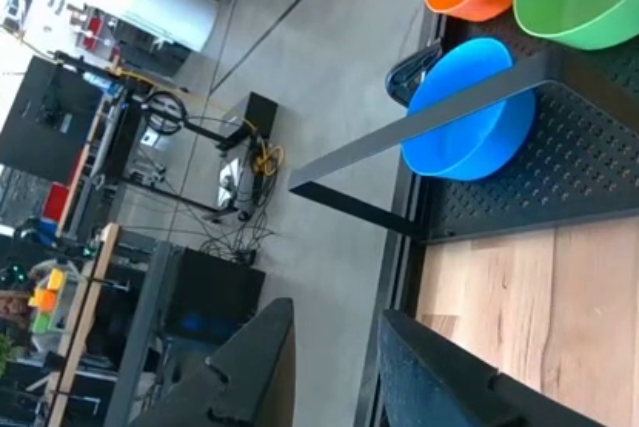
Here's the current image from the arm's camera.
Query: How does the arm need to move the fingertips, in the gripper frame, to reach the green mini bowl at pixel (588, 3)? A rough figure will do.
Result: Right 8 inches, up 4 inches, forward 13 inches.
